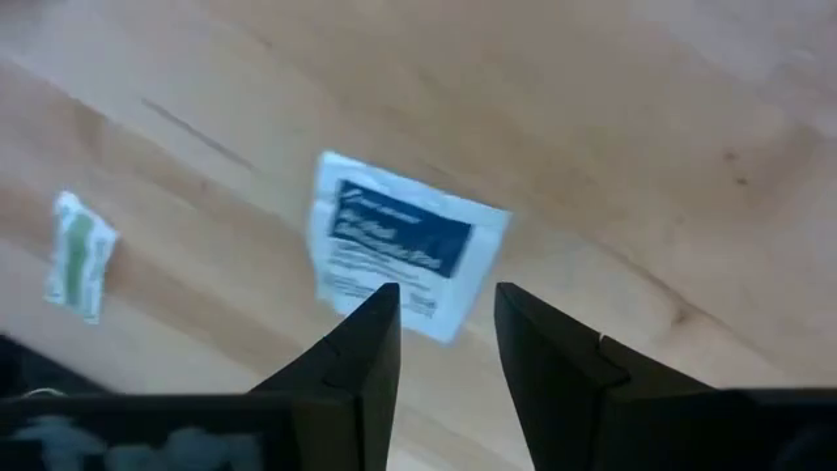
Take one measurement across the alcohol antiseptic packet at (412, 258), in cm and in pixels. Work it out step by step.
True size ≈ 5.4 cm
Edge pixels: (309, 223), (482, 283)
Apparent size = √((482 - 309)² + (283 - 223)²) = 183 px
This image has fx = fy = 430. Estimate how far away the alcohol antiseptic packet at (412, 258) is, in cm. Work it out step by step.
Depth = focal length · true size / apparent size = 430 · 5.4 / 183 = 12.7 cm
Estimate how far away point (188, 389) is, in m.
0.187
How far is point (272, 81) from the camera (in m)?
0.107
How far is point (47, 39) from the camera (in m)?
0.114
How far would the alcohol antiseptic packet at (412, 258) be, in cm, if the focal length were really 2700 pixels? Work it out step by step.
Depth = focal length · true size / apparent size = 2700 · 5.4 / 183 = 79.7 cm
